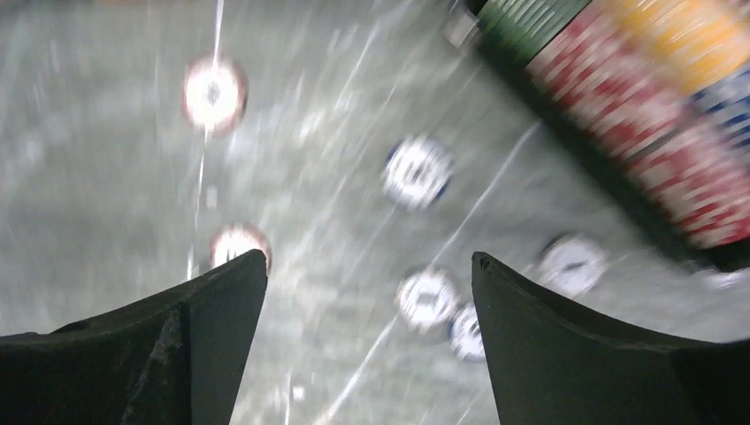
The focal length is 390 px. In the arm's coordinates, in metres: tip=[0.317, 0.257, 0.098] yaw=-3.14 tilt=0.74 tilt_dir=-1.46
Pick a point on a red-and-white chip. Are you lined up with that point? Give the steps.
Red-and-white chip: pixel (241, 238)
Where the gripper would land if lowered vertically: (387, 221)
Gap right in the picture ≈ -0.095 m
Gap up in the picture ≈ -0.013 m
Picture right, in the arm's axes = (cos(yaw), sin(yaw)) = (cos(-3.14), sin(-3.14)) = (-1.000, -0.002)
Picture up, in the arm's axes = (-sin(yaw), cos(yaw)) = (0.002, -1.000)
Move = gap right × picture right + gap up × picture up = -0.095 × (-1.000, -0.002) + (-0.013) × (0.002, -1.000) = (0.095, 0.013) m
Goal = tip + move = (0.317, 0.257) + (0.095, 0.013) = (0.412, 0.270) m
Distance to move = √(0.095² + 0.013²) = 0.096 m
Lined up (within 0.02 m)? 0.096 ≥ 0.02, so no
